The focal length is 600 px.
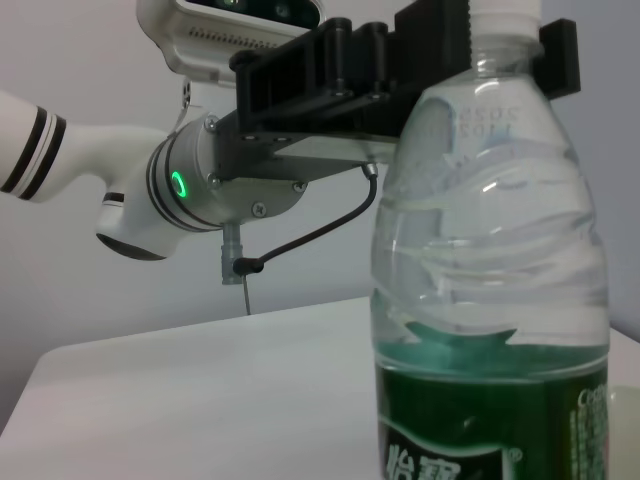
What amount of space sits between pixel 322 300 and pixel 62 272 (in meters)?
0.31

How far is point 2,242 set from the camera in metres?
0.68

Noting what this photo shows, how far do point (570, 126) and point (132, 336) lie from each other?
0.55m

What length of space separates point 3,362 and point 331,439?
0.45m

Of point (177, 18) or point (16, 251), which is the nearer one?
point (177, 18)

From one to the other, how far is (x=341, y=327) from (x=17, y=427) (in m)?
0.32

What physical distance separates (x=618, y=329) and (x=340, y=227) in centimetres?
33.7

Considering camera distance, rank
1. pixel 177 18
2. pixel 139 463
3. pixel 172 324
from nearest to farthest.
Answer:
pixel 177 18, pixel 139 463, pixel 172 324

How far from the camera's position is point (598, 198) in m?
0.66

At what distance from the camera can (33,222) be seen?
683 mm

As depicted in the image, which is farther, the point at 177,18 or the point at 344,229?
the point at 344,229

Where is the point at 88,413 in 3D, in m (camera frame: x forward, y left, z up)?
(0.538, 0.209, -0.152)

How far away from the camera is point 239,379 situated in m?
0.57

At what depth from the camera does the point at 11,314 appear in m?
0.70

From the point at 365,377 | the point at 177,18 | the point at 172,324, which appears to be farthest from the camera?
the point at 172,324

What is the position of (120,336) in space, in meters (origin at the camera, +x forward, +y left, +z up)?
(0.720, 0.243, -0.113)

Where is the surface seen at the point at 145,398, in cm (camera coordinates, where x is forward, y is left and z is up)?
(55.5, 16.5, -14.4)

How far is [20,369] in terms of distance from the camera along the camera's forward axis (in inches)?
28.29

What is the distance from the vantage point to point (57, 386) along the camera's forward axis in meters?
0.59

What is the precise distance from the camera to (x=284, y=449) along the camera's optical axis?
0.46 meters

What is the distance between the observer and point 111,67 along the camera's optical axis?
66.6 cm

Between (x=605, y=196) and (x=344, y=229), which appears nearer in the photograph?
(x=605, y=196)

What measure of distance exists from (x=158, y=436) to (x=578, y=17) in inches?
23.00
